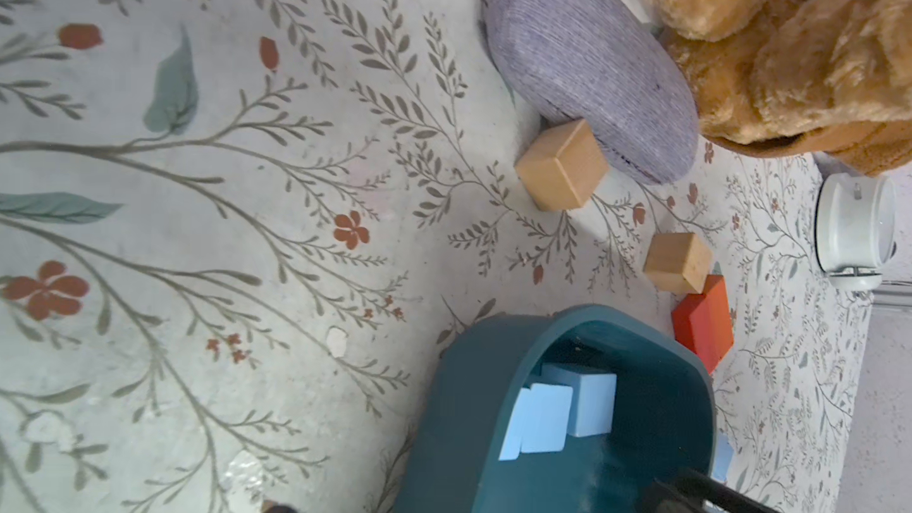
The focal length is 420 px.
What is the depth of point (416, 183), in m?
0.18
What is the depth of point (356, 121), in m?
0.17
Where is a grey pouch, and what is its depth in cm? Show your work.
Location: (591, 67)
Edges: (545, 118), (639, 21)
Apparent size = sqrt((639 - 545)**2 + (118 - 21)**2) = 135 px
True size ~ 6.4 cm
Distance from the camera = focal length * true size / apparent size = 420 * 6.4 / 135 = 19.9 cm
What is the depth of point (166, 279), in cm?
13.6
